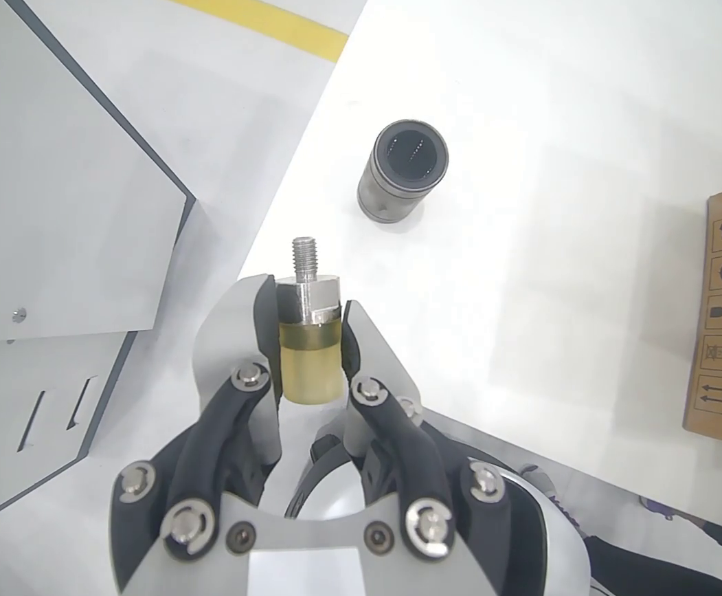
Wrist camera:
(1) What's the distance to pixel column 586, row 346 from the camera position? Report lengths in m.
Solution: 0.314 meters or so.
(2) Is the camera more than 0.5 meters away from pixel column 600, row 86? (yes/no)
Solution: no
(3) How far does the camera sit from pixel column 617, row 586? Report lengths in m.
Solution: That's 0.690 meters.
